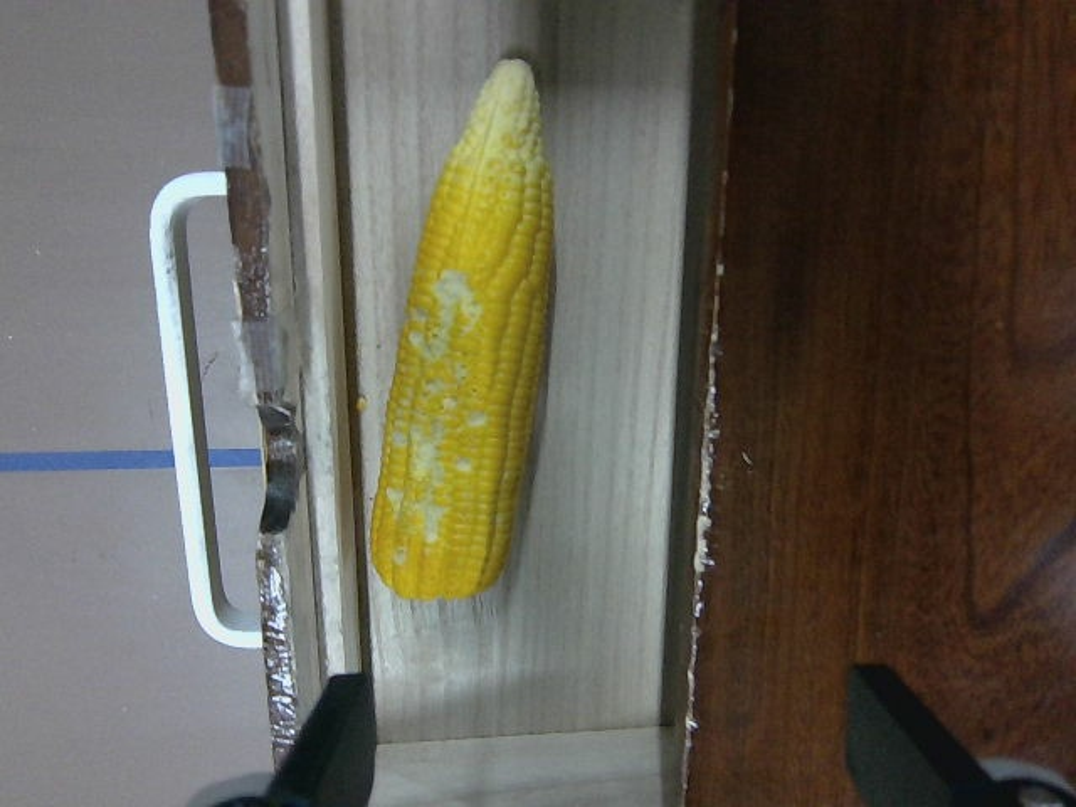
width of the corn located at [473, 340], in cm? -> 4.7 cm
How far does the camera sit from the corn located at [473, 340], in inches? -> 9.9 in
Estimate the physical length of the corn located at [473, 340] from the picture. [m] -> 0.183 m
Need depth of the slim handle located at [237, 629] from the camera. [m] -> 0.282 m
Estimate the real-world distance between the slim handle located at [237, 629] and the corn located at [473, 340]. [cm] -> 13.8 cm
